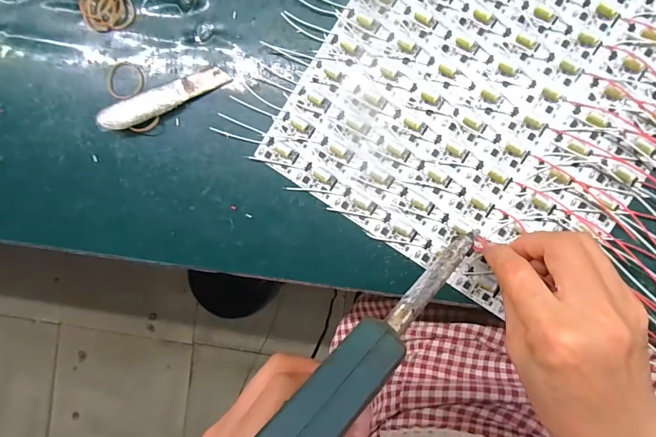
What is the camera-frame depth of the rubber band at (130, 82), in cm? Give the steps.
Edges: (125, 60), (125, 99)
Real size across the view ≈ 3.1 cm
Size in the image = 99 - 60 = 39 px
Focal length ≈ 390 px
Distance = focal length * real size / size in the image = 390 * 3.1 / 39 = 31.0 cm
